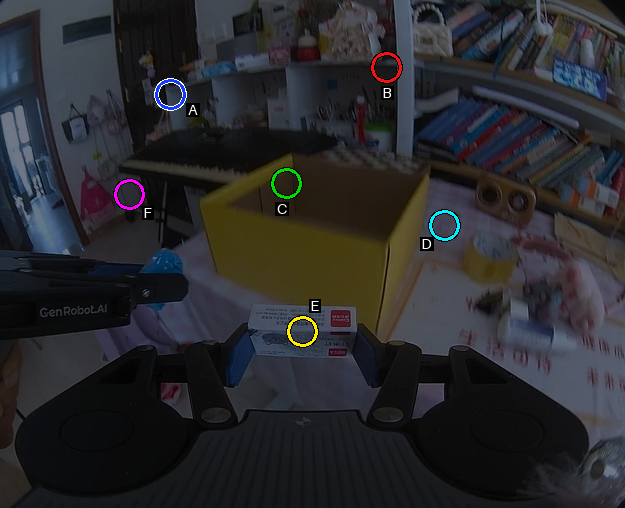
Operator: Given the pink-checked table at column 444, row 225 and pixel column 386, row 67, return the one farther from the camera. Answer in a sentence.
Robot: Pixel column 386, row 67 is the farther one.
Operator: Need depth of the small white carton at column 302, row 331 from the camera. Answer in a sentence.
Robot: Its depth is about 12.4 centimetres.
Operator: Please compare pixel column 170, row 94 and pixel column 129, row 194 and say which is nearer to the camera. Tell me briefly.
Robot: Going with pixel column 170, row 94.
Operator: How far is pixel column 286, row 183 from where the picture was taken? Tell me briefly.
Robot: 49.6 centimetres from the camera.
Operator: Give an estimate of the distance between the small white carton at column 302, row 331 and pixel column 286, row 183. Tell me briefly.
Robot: Just about 40.6 centimetres.
